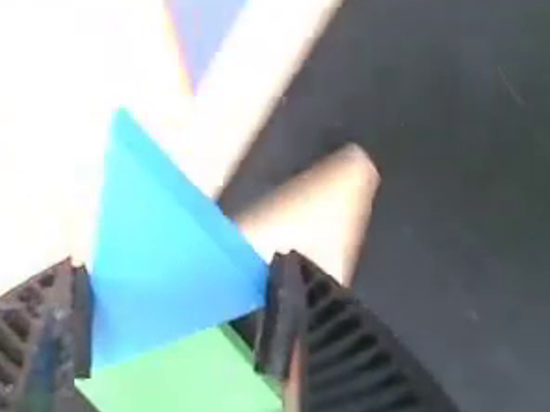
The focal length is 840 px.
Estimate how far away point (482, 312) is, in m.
0.204
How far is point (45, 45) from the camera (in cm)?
17.4
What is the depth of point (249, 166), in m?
0.189
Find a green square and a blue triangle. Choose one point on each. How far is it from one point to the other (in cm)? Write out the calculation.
Green square: at (190, 399), depth ≈ 19.8 cm
Blue triangle: at (173, 270), depth ≈ 12.7 cm
Gap across the image ≈ 3.9 cm
Depth gap = 19.8 − 12.7 = 7.1 cm
Distance = √(gap across the image² + depth gap²) = √(3.9² + 7.1²) = 8.1 cm
